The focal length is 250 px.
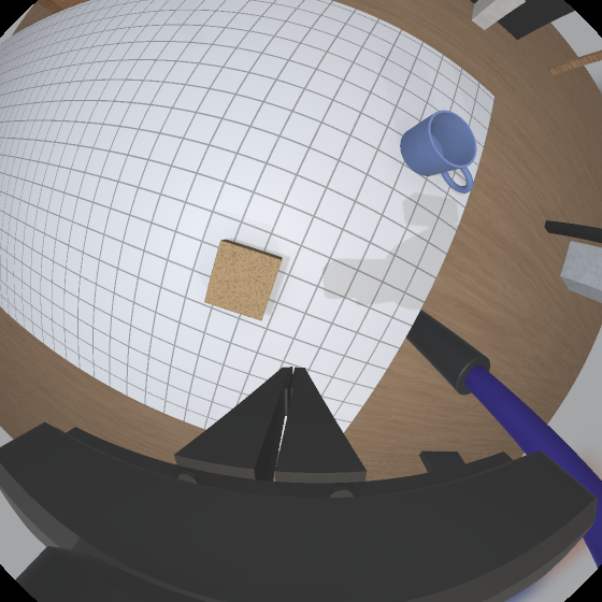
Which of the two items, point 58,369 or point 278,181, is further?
point 58,369

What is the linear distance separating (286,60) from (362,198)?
0.233m

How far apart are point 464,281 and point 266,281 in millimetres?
1437

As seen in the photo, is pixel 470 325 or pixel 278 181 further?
pixel 470 325

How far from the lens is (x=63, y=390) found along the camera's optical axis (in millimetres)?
1361

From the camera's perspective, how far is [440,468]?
1552 mm

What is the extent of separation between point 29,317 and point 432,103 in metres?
0.861

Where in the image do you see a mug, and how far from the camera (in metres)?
[448, 144], 0.257 metres

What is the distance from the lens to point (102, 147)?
0.242m

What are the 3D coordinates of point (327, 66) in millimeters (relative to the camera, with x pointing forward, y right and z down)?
(235, 37, -327)

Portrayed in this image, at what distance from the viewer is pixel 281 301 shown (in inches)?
13.15

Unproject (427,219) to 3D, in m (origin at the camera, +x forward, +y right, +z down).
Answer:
(0.311, 0.180, -0.116)

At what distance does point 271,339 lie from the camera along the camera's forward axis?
0.350 metres

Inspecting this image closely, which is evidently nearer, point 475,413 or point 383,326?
point 383,326

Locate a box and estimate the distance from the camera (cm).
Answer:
[242,278], 29.3 cm

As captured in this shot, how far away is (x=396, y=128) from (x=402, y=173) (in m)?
0.068

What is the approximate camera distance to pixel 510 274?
129.5 cm

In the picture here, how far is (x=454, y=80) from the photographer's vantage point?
0.238 meters

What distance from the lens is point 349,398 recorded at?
1.288 feet
